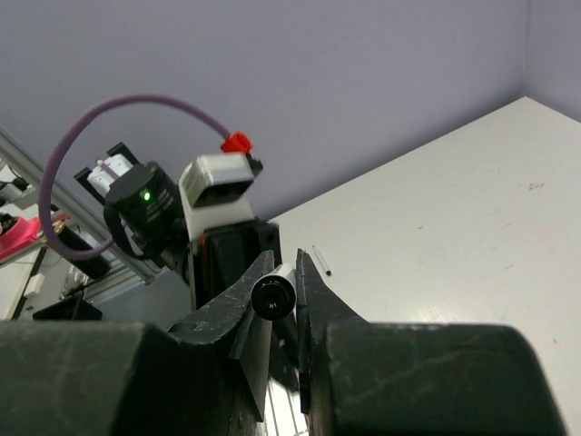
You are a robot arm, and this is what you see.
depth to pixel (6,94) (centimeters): 58.6
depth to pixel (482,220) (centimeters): 64.0
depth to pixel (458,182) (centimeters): 72.2
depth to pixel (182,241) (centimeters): 32.9
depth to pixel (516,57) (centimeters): 78.9
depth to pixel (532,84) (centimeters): 80.6
